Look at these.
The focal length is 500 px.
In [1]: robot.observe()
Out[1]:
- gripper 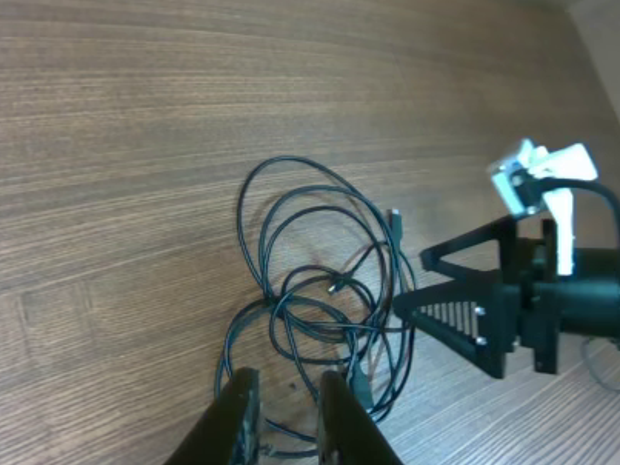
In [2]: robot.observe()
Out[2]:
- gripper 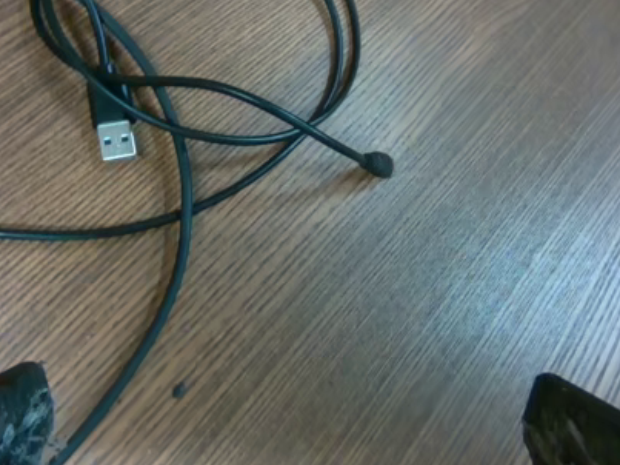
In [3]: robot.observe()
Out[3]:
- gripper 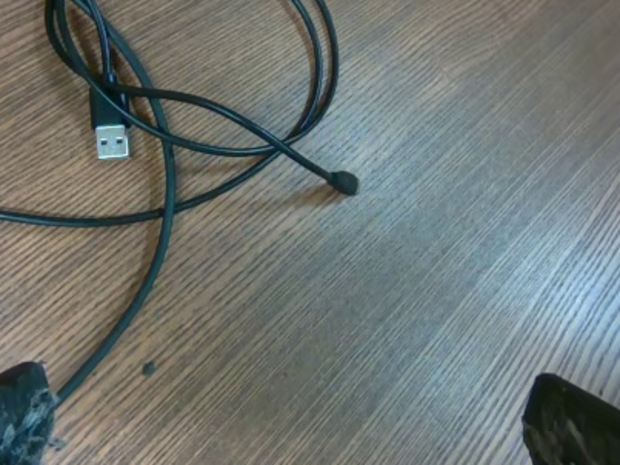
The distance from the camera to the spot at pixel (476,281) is 27.2 cm.
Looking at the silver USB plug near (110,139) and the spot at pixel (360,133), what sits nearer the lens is the silver USB plug near (110,139).
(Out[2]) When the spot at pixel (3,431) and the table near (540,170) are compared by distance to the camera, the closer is the spot at pixel (3,431).
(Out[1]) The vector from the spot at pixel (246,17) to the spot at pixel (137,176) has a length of 20.0 cm.
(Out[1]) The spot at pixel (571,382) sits 57.2 cm from the camera.
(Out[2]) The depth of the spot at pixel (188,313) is 17.9 cm.
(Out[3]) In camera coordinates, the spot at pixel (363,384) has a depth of 23.3 cm.
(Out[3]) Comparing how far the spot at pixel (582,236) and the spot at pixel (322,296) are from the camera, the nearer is the spot at pixel (322,296).
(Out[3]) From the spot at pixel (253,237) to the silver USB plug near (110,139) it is 7.2 cm.
